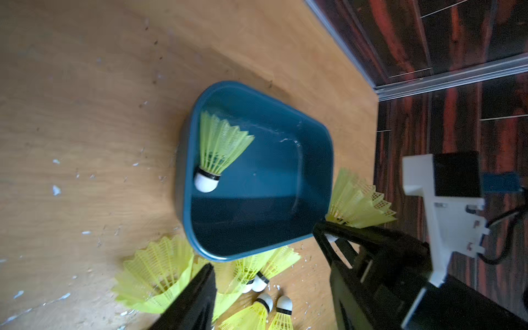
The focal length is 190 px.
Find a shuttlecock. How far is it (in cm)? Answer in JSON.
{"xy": [224, 141], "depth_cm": 19.6}
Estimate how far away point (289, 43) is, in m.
0.34
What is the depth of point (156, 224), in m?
0.19
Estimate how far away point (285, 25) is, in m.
0.33
